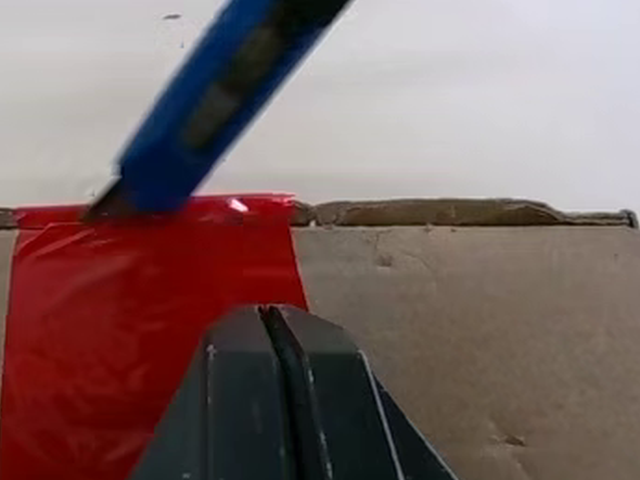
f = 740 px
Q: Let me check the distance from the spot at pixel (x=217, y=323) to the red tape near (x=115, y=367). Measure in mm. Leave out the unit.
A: 15
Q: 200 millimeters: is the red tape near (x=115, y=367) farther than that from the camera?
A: nope
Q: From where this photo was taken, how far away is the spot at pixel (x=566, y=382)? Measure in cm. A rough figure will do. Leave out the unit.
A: 11
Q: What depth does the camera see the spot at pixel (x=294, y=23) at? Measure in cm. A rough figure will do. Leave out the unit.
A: 11
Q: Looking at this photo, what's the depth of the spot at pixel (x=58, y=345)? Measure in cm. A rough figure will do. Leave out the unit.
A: 10
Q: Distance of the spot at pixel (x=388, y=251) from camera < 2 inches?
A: nope
